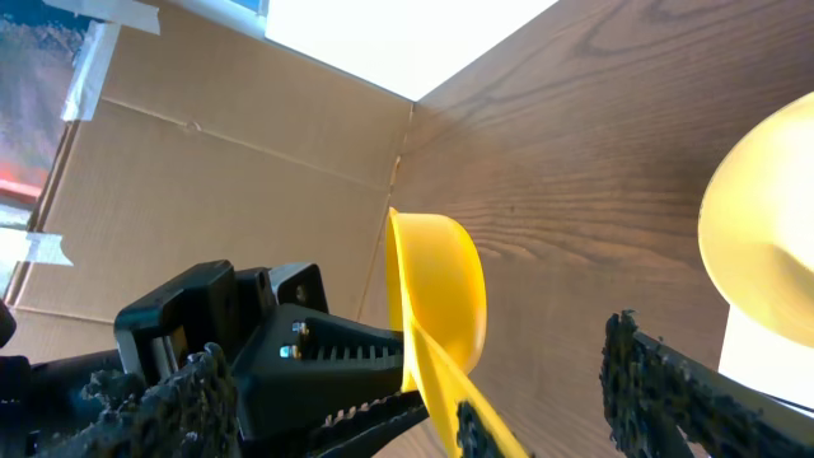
**Question:** Check whether the yellow scoop at pixel <756, 224> sits less than 5 inches away from the jaw tips.
**Answer:** no

